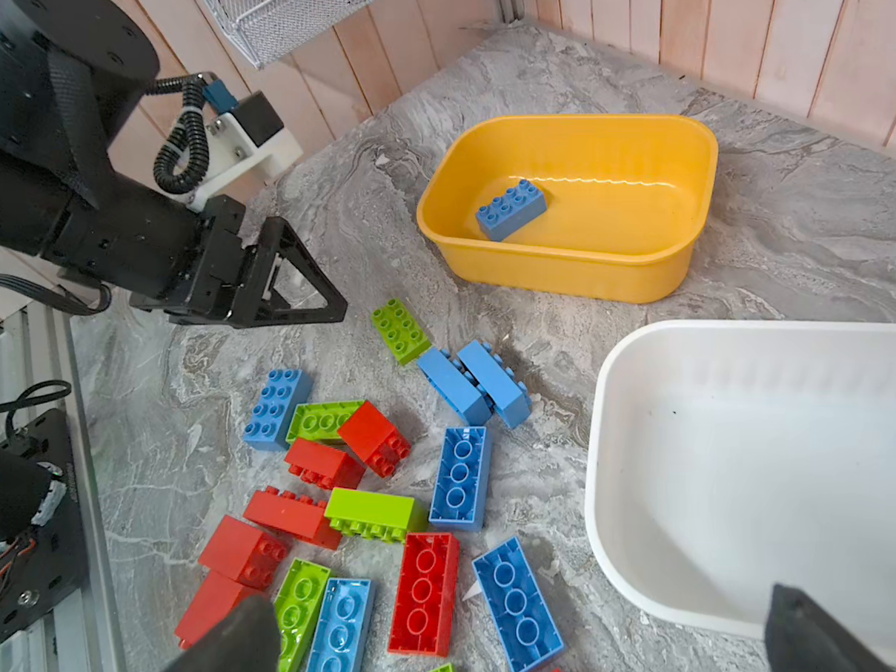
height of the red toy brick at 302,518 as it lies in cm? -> 3.0 centimeters
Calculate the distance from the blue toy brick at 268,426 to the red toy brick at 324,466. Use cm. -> 7.5 centimeters
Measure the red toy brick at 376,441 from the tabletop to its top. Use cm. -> 3.2 centimeters
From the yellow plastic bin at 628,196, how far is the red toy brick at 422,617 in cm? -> 37.4 centimeters
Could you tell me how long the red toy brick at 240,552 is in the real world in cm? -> 4.8 centimeters
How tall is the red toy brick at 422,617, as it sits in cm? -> 2.3 centimeters
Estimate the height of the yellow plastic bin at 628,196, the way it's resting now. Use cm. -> 6.5 centimeters
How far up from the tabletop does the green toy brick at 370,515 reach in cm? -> 3.1 centimeters
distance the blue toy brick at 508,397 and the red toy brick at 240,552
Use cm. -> 20.6 centimeters
